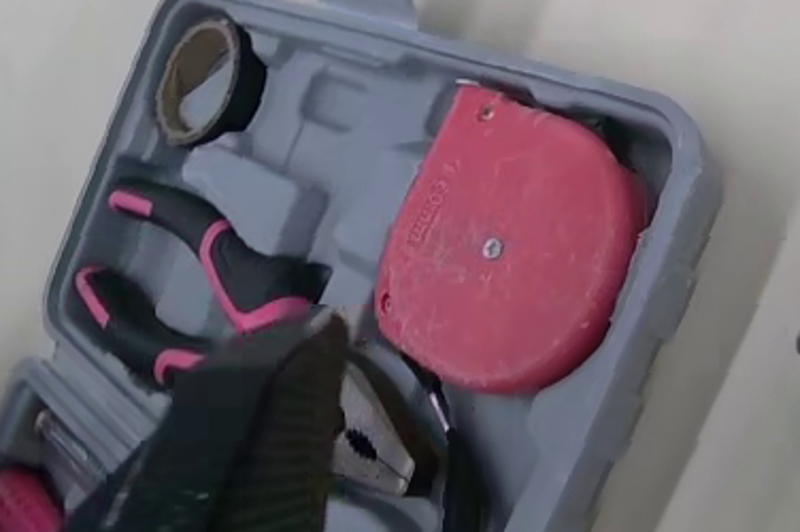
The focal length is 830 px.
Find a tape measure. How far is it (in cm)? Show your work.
Location: (511, 239)
Opposite edges: (457, 386), (563, 114)
Size in the image = √((563 − 457)² + (386 − 114)²) = 292 px
Real size ≈ 5.7 cm
Depth = focal length × real size ÷ size in the image = 830 × 5.7 ÷ 292 = 16.2 cm
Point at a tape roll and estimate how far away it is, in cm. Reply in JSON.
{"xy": [201, 79], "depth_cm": 25.7}
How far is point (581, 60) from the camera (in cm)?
18.4
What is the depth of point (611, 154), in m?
0.162
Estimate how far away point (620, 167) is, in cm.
15.5
